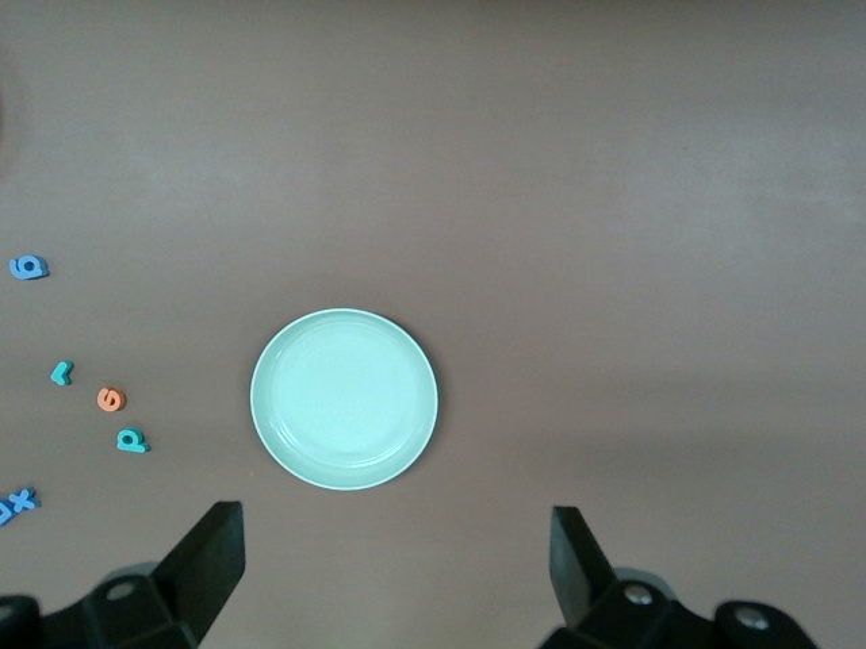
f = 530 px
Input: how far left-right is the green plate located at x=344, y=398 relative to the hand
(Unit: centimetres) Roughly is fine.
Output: 9 left
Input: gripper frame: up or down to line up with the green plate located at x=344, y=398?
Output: down
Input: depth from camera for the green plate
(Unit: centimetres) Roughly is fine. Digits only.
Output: 57
